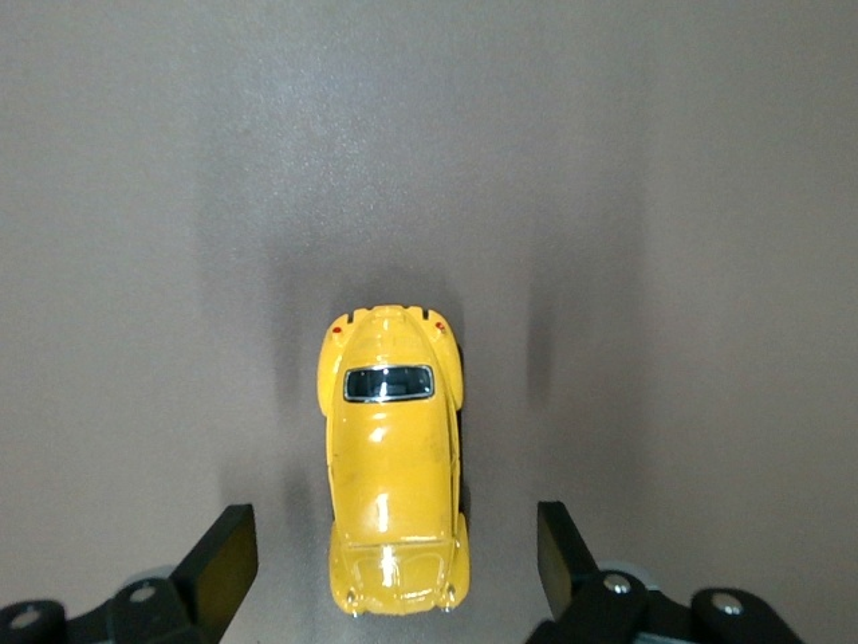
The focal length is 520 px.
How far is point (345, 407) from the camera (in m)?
0.158
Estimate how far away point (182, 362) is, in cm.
17.8
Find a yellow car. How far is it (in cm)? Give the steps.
Pixel: (392, 388)
Edge pixels: (388, 306), (398, 613)
Size in pixels = sqrt((398 - 388)^2 + (613 - 306)^2) = 307 px
True size ≈ 10.2 cm
Distance = focal length * true size / size in pixels = 520 * 10.2 / 307 = 17.3 cm
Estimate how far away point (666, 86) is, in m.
0.176
